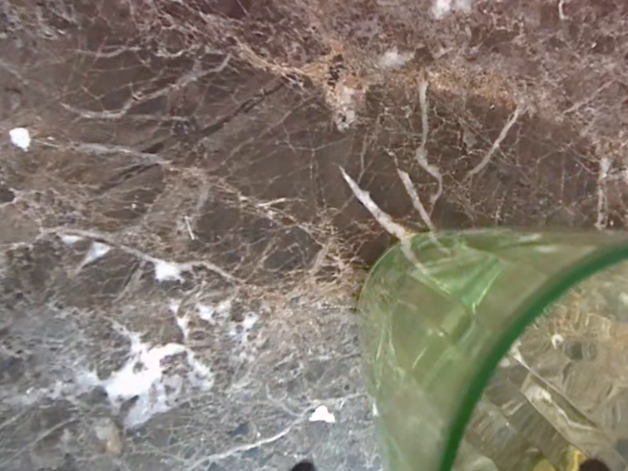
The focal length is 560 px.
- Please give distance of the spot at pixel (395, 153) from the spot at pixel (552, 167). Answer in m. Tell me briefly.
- Estimated: 0.069 meters.
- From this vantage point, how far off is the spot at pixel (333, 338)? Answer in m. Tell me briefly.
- Roughly 0.222 meters from the viewpoint.
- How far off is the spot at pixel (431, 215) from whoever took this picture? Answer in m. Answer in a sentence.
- I'd estimate 0.220 meters.
